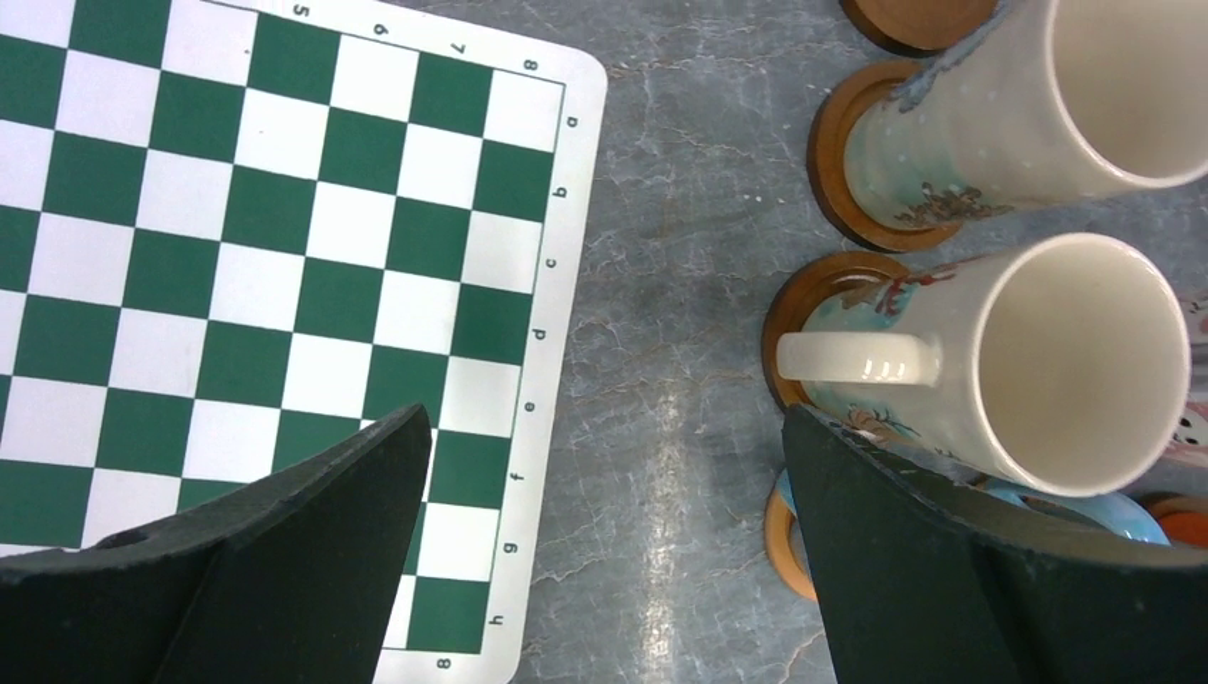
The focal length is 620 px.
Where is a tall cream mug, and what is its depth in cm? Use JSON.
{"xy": [1005, 359], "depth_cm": 27.9}
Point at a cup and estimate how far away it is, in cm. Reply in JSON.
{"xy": [1050, 117], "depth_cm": 21.0}
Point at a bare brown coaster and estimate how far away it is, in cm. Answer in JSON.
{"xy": [916, 27], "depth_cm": 35.3}
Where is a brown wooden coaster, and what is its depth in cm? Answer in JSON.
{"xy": [869, 84], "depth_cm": 34.4}
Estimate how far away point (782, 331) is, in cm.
33.7
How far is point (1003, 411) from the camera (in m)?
0.276
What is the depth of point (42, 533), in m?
0.272
